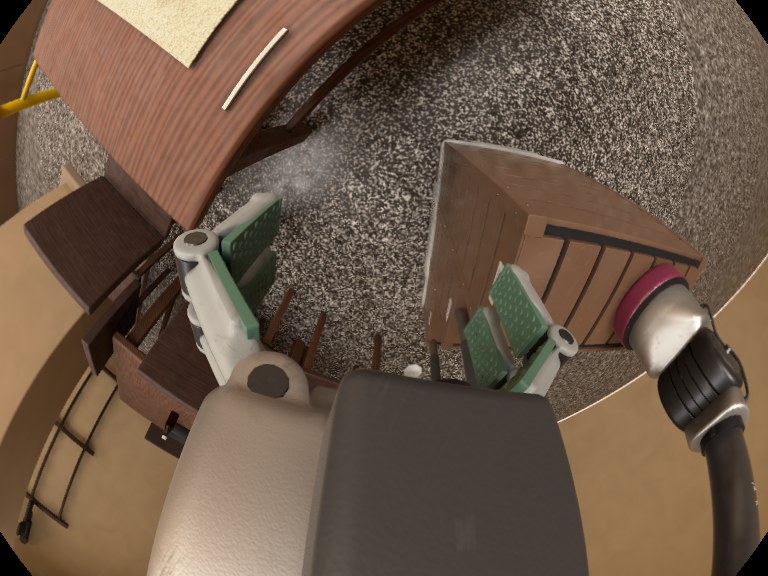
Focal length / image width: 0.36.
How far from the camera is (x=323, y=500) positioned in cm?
1.9

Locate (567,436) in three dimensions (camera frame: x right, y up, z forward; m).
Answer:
(2.079, -1.682, 2.295)

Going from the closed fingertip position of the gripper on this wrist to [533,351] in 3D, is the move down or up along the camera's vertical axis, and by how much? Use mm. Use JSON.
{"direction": "down", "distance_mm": 34}

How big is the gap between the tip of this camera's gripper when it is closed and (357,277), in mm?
1279

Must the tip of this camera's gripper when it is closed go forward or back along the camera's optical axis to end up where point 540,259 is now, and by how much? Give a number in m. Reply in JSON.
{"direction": "forward", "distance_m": 0.184}

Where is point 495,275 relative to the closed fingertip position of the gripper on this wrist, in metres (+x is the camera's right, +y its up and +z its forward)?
(0.170, 0.011, 0.262)

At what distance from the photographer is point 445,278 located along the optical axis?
800 mm

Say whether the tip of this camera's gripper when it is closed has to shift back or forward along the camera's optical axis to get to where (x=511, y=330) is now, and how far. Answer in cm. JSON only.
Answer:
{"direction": "back", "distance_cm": 2.3}

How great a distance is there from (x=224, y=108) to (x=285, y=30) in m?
0.14

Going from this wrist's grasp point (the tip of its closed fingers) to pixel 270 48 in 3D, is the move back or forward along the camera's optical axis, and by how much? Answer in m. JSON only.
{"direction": "forward", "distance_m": 0.108}

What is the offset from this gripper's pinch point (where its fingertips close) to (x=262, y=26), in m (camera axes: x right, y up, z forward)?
(-0.167, 0.349, 0.089)

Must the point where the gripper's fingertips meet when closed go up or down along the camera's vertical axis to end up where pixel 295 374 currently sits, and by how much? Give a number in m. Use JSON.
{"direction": "down", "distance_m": 0.025}

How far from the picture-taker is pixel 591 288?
34.1cm

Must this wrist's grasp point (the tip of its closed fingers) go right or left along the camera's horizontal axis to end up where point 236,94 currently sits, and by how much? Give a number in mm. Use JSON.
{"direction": "left", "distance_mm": 211}

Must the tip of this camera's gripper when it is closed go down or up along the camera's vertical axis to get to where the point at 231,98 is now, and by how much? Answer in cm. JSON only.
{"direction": "up", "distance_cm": 26.3}

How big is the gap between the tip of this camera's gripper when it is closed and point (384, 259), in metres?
1.20

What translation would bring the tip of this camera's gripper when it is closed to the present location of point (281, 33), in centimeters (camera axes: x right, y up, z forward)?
(-13.6, 32.6, 9.5)

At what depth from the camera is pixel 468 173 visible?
1.829ft
